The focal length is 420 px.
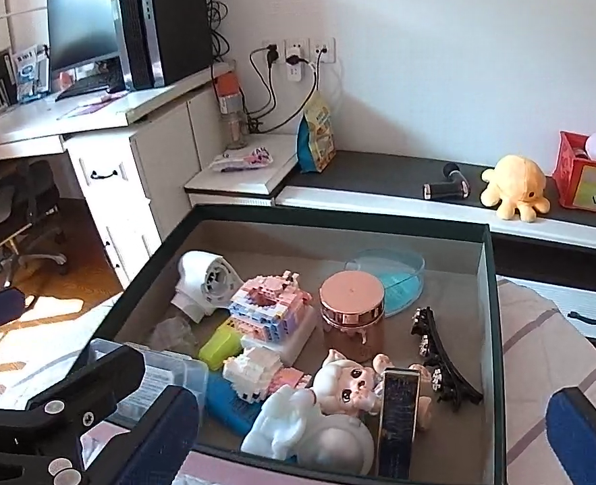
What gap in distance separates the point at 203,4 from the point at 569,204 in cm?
128.5

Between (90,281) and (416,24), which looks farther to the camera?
(90,281)

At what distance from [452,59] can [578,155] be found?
464 mm

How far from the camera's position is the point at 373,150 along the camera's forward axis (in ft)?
4.488

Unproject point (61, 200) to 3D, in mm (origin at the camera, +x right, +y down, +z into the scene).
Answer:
(-1462, -273, 2248)

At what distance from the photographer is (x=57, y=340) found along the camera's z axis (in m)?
0.353

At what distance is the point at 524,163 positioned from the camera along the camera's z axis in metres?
0.940

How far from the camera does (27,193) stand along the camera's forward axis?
4.837ft

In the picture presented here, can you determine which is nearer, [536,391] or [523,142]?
[536,391]

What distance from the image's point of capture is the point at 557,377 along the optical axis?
0.823 feet

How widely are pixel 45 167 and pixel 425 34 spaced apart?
1.669 metres

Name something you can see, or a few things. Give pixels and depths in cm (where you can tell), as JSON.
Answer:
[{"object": "pale blue lidded dish", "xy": [388, 277]}, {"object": "upright dark blue carton", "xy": [398, 426], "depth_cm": 20.2}, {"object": "pig-eared doll", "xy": [351, 382], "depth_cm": 24.0}, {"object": "monitor", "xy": [81, 28], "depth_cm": 131.2}, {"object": "orange plush octopus", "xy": [516, 186], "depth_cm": 94.7}, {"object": "white desk", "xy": [108, 129], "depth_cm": 105.6}]

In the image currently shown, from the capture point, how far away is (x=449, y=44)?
107.8cm

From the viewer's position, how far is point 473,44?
1.050 m

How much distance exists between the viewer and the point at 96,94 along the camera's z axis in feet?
4.328

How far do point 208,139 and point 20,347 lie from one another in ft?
3.635

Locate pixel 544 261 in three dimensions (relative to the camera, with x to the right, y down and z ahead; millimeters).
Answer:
(651, 44, 969)

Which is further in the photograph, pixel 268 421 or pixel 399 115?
pixel 399 115
